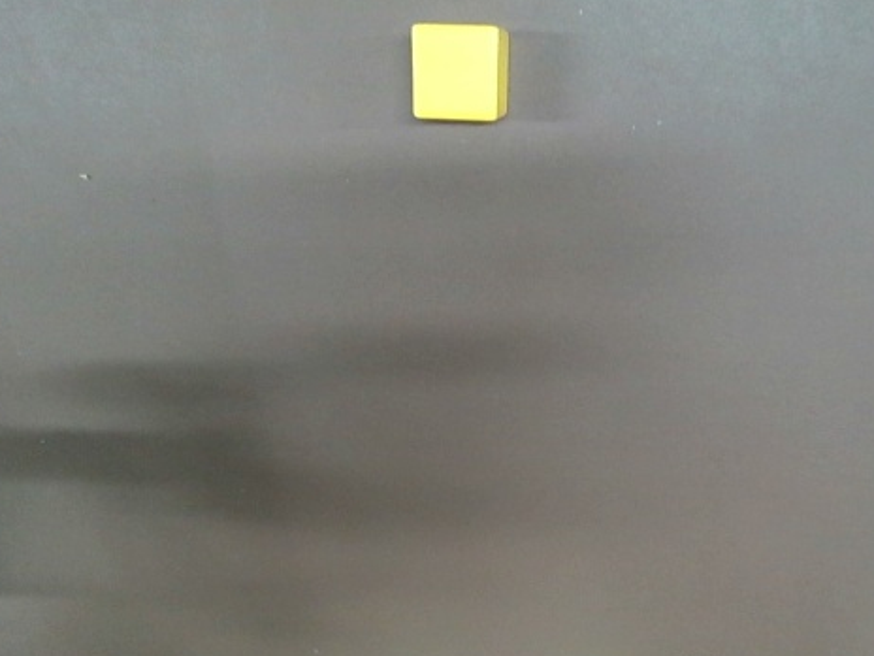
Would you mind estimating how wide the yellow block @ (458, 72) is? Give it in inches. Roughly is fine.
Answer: 2 in
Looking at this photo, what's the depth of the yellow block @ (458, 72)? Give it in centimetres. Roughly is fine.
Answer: 42 cm
